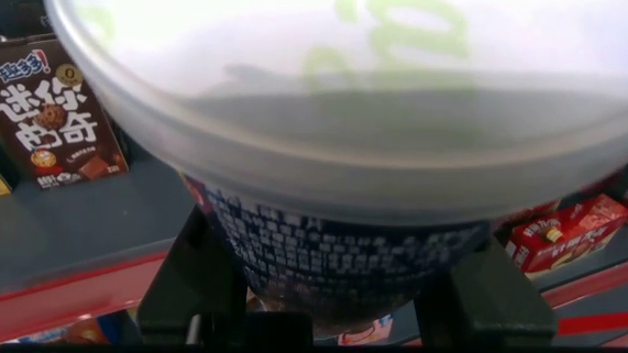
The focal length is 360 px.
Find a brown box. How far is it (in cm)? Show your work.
Location: (23, 77)
Endpoints: (0, 42), (89, 179)
Apparent span = sqrt((89 - 0)^2 + (179 - 42)^2) = 163 px
True span ≈ 14.7 cm
Distance = focal length * true span / apparent span = 360 * 14.7 / 163 = 32.5 cm
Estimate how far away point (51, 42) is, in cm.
28.9
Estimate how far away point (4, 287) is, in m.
0.290
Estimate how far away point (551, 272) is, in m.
0.718
